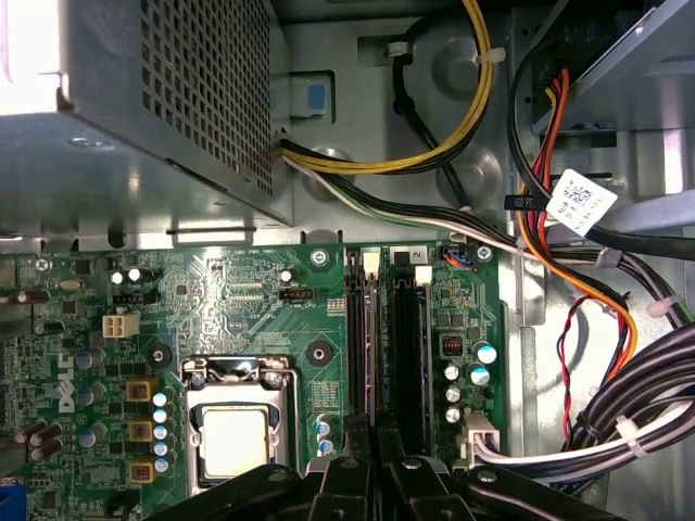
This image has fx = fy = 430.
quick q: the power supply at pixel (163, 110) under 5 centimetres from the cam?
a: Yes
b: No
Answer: b
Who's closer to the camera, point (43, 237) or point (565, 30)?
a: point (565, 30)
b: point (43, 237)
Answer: a
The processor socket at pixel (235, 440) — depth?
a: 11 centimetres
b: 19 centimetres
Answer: b
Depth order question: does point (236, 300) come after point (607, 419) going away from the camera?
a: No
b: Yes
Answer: b
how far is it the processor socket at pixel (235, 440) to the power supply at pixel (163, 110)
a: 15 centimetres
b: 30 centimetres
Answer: a
